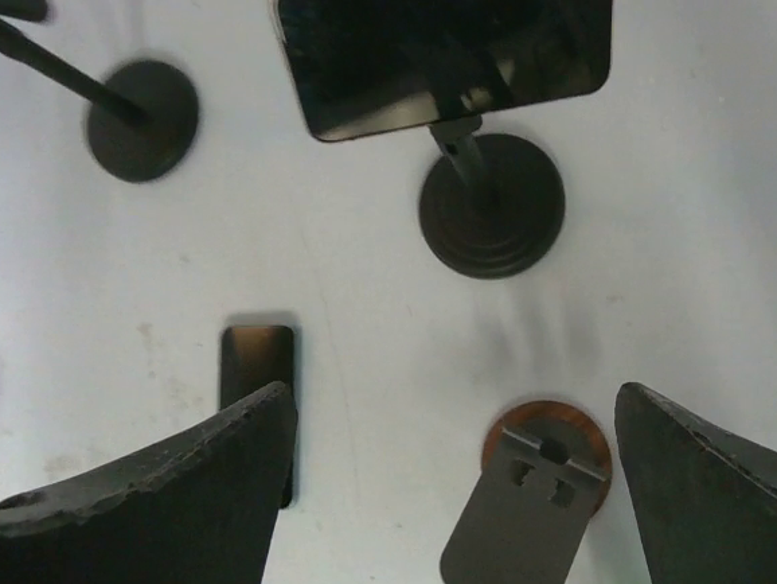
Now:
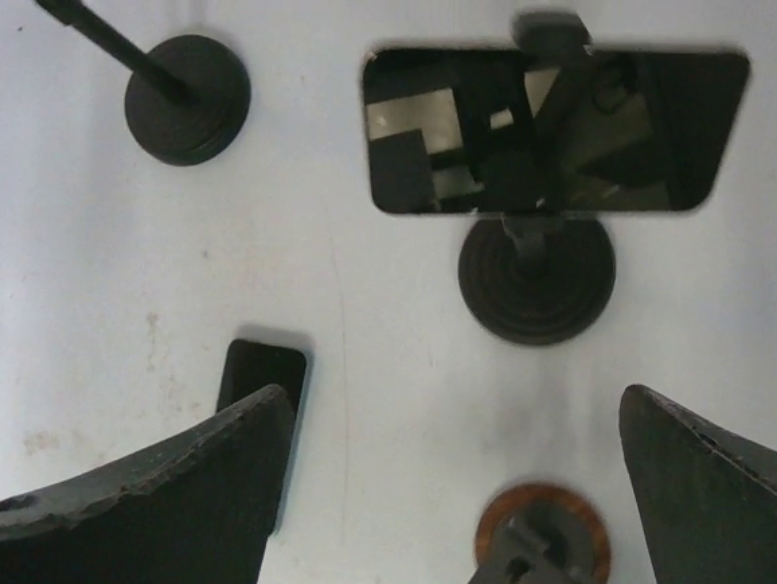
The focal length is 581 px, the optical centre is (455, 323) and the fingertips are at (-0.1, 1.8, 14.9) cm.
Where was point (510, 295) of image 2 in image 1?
[470, 232]
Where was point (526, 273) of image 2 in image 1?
[480, 208]
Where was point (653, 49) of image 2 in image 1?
out of view
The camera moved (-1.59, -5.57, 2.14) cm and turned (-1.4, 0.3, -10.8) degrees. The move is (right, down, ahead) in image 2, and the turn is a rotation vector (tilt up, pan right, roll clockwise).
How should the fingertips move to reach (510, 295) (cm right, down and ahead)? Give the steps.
In image 1: (470, 232)
Lens distortion: small
Corrected for the turn = (470, 232) rotated by (1.4, -0.3, 10.8) degrees = (485, 222)
Disparity in y = 222 - 295 = -73 px
Pixels from centre = 222 - 323 = -101 px
Depth = (focal length * move down - pixels from centre * move ahead) / disparity = (581 * (-5.57) - (-101) * 2.14) / (-73) = (-3236.17 - (-216.14)) / (-73) = -3020.03 / (-73) = 41.4 cm
Right of the camera = (x - centre x) * depth / focal length = (510 - 455) * 41.4 / 581 = 3.9 cm
Down from the camera = (y - centre y) * depth / focal length = (295 - 323) * 41.4 / 581 = -2.0 cm
From the fingertips = (right, down, depth) - fingertips = (3.9, -2.0, 41.4) - (-0.1, 1.8, 14.9) = (4.0, -3.8, 26.5) cm
Is that point where the fingertips would close? no
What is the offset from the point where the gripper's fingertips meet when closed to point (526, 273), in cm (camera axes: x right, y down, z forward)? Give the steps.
In image 1: (480, 208)
Lens distortion: small
Corrected for the turn = (480, 208) rotated by (1.4, -0.3, 10.8) degrees = (500, 200)
Disparity in y = 200 - 273 = -73 px
Pixels from centre = 200 - 323 = -123 px
Depth = (focal length * move down - pixels from centre * move ahead) / disparity = (581 * (-5.57) - (-123) * 2.14) / (-73) = (-3236.17 - (-263.22)) / (-73) = -2972.95 / (-73) = 40.7 cm
Right of the camera = (x - centre x) * depth / focal length = (526 - 455) * 40.7 / 581 = 5.0 cm
Down from the camera = (y - centre y) * depth / focal length = (273 - 323) * 40.7 / 581 = -3.5 cm
From the fingertips = (right, down, depth) - fingertips = (5.0, -3.5, 40.7) - (-0.1, 1.8, 14.9) = (5.1, -5.3, 25.8) cm
Is that point where the fingertips would close? no
